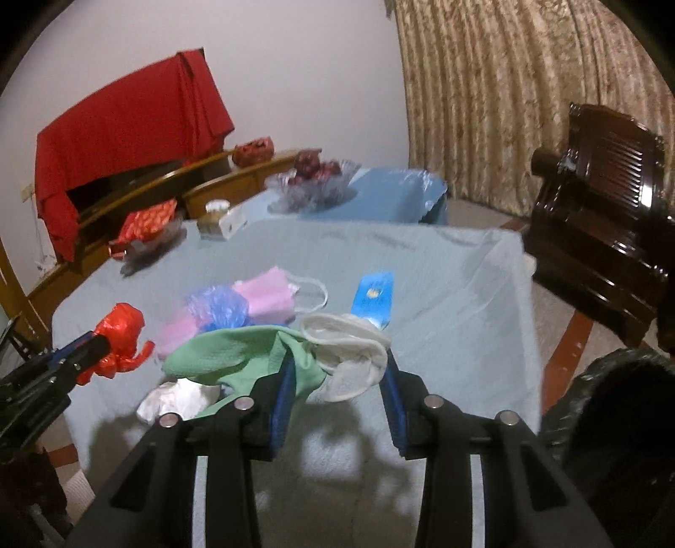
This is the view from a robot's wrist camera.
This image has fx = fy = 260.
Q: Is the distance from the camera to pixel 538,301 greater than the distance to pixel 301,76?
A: No
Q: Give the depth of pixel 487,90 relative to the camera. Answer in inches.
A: 50.7
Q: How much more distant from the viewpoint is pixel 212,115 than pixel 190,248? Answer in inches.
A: 16.1
